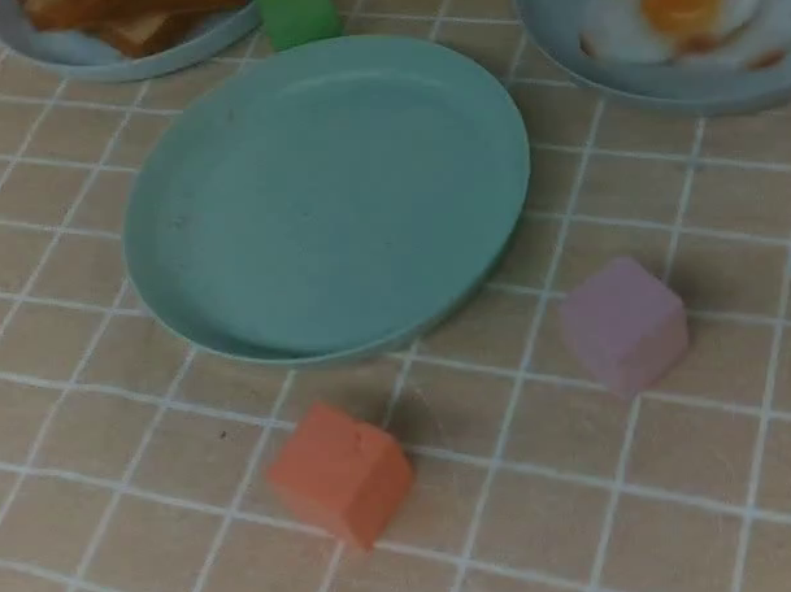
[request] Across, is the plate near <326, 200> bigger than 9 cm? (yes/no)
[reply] yes
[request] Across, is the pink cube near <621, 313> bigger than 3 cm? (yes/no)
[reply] yes
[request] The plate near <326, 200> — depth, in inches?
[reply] 21.2 in
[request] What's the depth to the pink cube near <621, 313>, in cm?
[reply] 43.7 cm
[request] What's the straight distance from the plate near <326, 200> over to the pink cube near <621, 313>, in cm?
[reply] 16.8 cm
